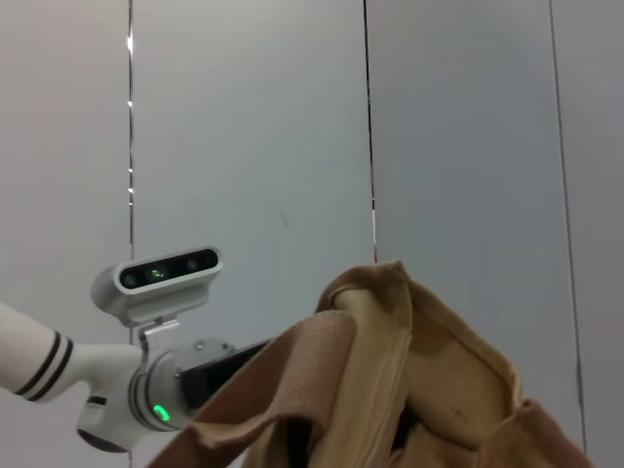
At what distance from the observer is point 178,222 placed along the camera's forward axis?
0.858 meters

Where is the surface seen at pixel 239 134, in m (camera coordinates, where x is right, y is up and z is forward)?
(-0.122, 0.156, 0.911)

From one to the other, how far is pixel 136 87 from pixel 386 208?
0.420 m

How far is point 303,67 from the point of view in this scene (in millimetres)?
967

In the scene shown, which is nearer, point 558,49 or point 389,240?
point 558,49

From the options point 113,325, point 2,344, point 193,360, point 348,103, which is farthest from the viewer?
point 348,103

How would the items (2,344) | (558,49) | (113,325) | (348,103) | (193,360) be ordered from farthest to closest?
(348,103), (113,325), (558,49), (2,344), (193,360)

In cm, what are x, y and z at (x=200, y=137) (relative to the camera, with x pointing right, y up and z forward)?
(-17.7, 14.6, 88.6)

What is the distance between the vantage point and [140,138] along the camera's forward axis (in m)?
0.849

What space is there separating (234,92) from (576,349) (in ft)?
1.974

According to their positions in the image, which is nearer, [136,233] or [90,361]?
[90,361]

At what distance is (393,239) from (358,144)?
0.177m

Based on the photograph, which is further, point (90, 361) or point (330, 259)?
point (330, 259)

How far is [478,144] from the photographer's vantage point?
2.512 feet

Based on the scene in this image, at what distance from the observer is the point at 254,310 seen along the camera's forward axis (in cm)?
89.2

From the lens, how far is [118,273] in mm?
389

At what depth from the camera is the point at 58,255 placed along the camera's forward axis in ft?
2.577

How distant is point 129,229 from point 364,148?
406mm

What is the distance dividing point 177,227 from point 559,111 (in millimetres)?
525

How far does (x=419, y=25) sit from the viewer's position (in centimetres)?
88.1

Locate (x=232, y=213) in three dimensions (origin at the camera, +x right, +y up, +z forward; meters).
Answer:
(-0.130, 0.034, 0.893)

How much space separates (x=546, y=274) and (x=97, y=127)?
61.4cm

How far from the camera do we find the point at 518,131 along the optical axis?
2.303 ft
